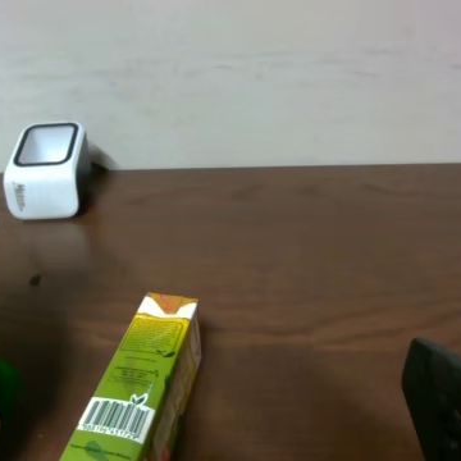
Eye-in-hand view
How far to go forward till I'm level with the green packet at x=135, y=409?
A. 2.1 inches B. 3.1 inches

B

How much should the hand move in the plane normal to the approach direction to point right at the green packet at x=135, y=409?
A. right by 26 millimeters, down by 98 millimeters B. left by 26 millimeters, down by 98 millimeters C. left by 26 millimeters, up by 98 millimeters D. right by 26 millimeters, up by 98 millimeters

B

